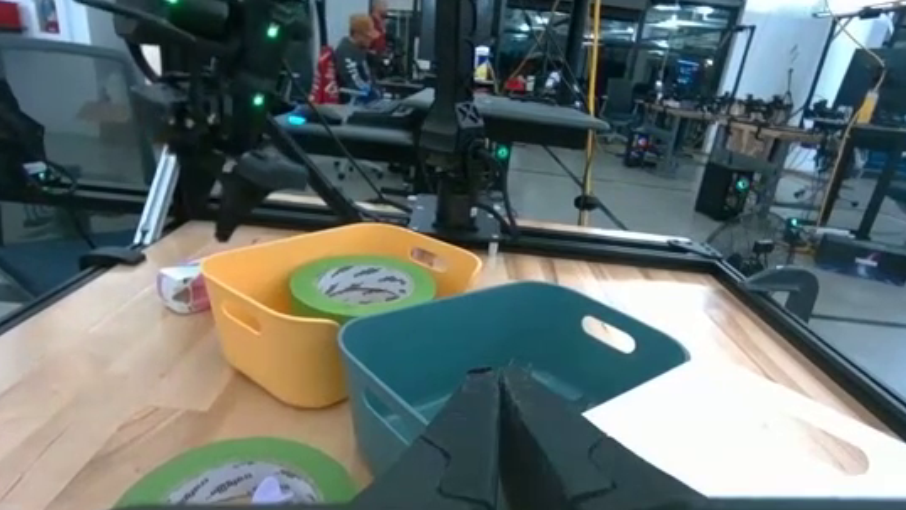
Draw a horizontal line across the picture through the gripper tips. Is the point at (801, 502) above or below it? below
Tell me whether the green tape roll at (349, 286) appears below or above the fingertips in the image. above
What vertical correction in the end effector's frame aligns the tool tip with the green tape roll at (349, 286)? down: 3.6 inches
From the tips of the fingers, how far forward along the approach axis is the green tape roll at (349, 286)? 12.3 inches
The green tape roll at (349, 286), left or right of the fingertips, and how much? left: 3.6 inches
